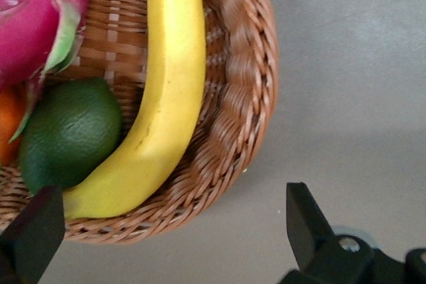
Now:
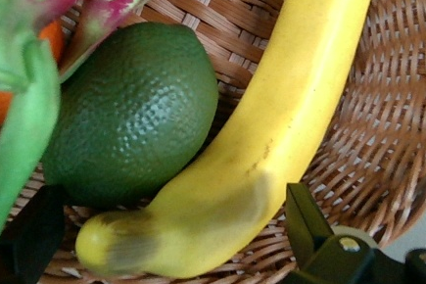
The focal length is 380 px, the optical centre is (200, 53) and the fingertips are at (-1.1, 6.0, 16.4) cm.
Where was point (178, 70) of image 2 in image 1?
[77, 111]
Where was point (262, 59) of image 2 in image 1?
[147, 69]
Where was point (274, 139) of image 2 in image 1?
[152, 122]
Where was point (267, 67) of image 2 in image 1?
[148, 74]
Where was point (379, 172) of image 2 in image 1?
[240, 114]
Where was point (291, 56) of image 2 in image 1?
[154, 63]
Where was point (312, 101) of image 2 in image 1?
[170, 89]
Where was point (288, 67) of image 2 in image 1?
[154, 71]
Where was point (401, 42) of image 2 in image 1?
[235, 21]
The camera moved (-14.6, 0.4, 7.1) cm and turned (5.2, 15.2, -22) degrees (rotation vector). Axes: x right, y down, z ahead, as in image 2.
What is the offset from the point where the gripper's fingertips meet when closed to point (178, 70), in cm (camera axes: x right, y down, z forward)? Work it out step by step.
Same point in image 1: (77, 111)
Lens distortion: small
Without the rotation = (77, 111) rotated by (-5.2, -15.2, 22) degrees = (-71, 77)
Disparity in x = -71 - 178 = -249 px
Pixels from centre = -71 - 200 = -271 px
Depth = (focal length * move right - pixels from centre * move ahead) / disparity = (380 * (-14.6) - (-271) * 7.1) / (-249) = (-5548 - (-1924.1)) / (-249) = -3623.9 / (-249) = 14.6 cm
Right of the camera = (x - centre x) * depth / focal length = (178 - 200) * 14.6 / 380 = -0.8 cm
Down from the camera = (y - centre y) * depth / focal length = (70 - 53) * 14.6 / 380 = 0.7 cm
Offset = (right, down, depth) - fingertips = (-0.8, 0.7, 14.6) - (-1.1, 6.0, 16.4) = (0.3, -5.3, -1.8) cm
Between the fingers? no
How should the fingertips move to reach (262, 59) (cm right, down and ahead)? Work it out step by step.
Same point in image 1: (147, 69)
Lens distortion: small
Without the rotation = (147, 69) rotated by (-5.2, -15.2, 22) degrees = (30, 63)
Disparity in x = 30 - 262 = -232 px
Pixels from centre = 30 - 200 = -170 px
Depth = (focal length * move right - pixels from centre * move ahead) / disparity = (380 * (-14.6) - (-170) * 7.1) / (-232) = (-5548 - (-1207)) / (-232) = -4341 / (-232) = 18.7 cm
Right of the camera = (x - centre x) * depth / focal length = (262 - 200) * 18.7 / 380 = 3.1 cm
Down from the camera = (y - centre y) * depth / focal length = (59 - 53) * 18.7 / 380 = 0.3 cm
Offset = (right, down, depth) - fingertips = (3.1, 0.3, 18.7) - (-1.1, 6.0, 16.4) = (4.2, -5.7, 2.3) cm
Between the fingers? no
